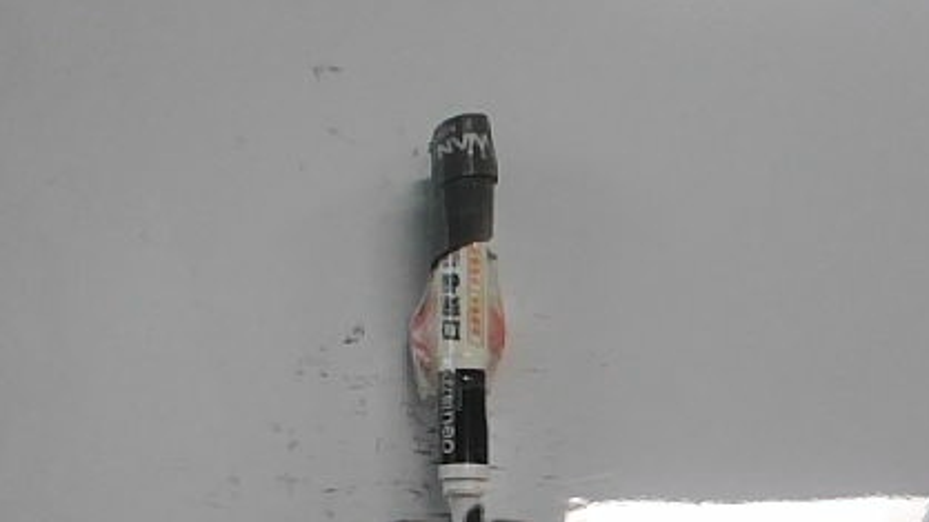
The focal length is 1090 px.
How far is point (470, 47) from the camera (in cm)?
36.9
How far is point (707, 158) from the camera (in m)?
0.359
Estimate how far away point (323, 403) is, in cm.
34.4
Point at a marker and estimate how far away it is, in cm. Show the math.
Position in the image: (458, 325)
Endpoints: (412, 326), (503, 326)
Size in the image = 503 − 412 = 91 px
Physical size ≈ 2.8 cm
Distance = focal length × physical size ÷ size in the image = 1090 × 2.8 ÷ 91 = 33.5 cm
